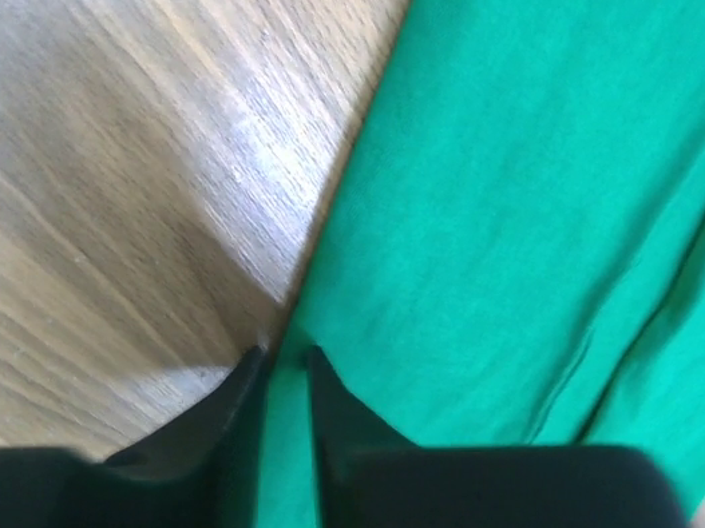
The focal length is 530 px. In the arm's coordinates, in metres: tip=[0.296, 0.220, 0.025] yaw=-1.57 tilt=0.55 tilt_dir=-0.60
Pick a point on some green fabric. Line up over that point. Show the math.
Green fabric: pixel (517, 285)
Going straight down, the gripper lands at: (283, 355)
Gap right in the image: about 0.074 m
Gap up in the image: about 0.012 m
Image right, in the arm's axes = (cos(yaw), sin(yaw)) = (cos(-1.57), sin(-1.57)) = (0.001, -1.000)
Image up, in the arm's axes = (-sin(yaw), cos(yaw)) = (1.000, 0.001)
Move = gap right * image right + gap up * image up = 0.074 * (0.001, -1.000) + 0.012 * (1.000, 0.001) = (0.012, -0.074) m
Target = tip + move = (0.296, 0.220) + (0.012, -0.074) = (0.308, 0.146) m
Length of the move = sqrt(0.012^2 + (-0.074)^2) = 0.075 m
Lined up before moving (within 0.02 m)? 0.075 >= 0.02, so no
